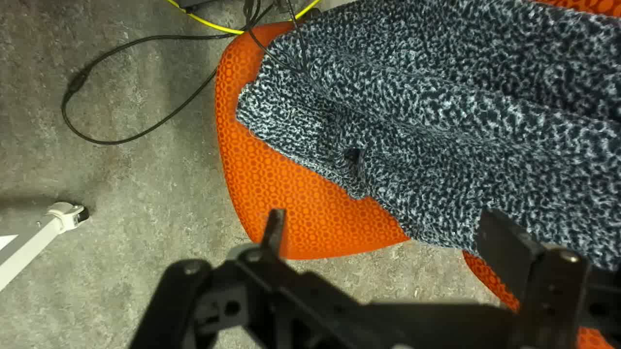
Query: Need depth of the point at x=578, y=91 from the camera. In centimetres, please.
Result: ~38.8 cm
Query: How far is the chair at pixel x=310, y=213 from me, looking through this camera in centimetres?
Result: ~77.1 cm
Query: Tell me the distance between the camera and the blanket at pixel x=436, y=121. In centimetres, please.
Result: ~44.8 cm
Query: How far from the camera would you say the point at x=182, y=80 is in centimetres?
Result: ~112.7 cm
